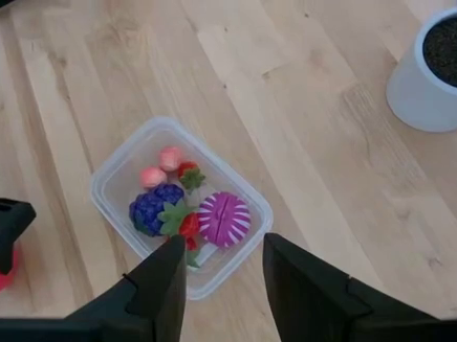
Is the part of the white pot at pixel (435,106) lost if only the left half of the frame is kept? Yes
To set a sponge in the opposite half of the image from the part of the white pot at pixel (435,106), should the robot put it in the right or left half? Left
